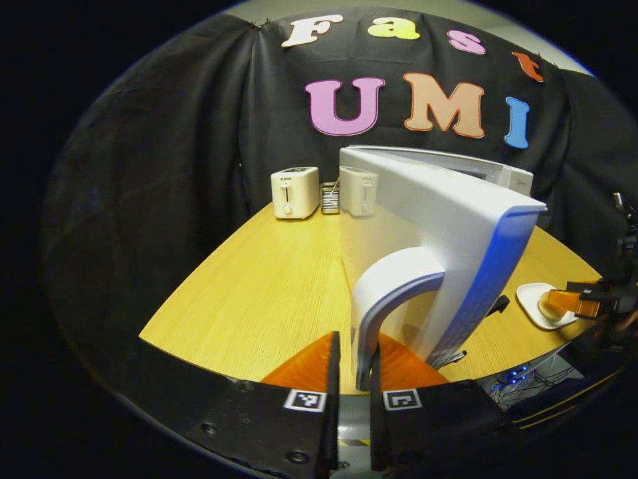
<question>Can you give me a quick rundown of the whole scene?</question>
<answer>A gripper with orange fingers and square markers is at the handle of an open white appliance door on a wooden table. A cream toaster stands towards the back, and a white plate is on the right near another orange-tipped gripper. Colourful letters reading "Fast UMI" hang on a black curtain behind.</answer>
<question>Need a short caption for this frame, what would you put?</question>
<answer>Gripper at an open white appliance door</answer>
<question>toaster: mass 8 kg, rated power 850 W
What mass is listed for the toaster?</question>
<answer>The toaster's mass is listed as 8 kg.</answer>
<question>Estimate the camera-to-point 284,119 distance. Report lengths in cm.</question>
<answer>About 70.5 centimetres from the camera.</answer>
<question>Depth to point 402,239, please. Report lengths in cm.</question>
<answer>12.8 centimetres or so.</answer>
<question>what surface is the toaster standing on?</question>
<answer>It's standing on a light yellowish wooden tabletop.</answer>
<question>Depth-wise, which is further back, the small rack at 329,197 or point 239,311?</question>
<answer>The small rack at 329,197 is further.</answer>
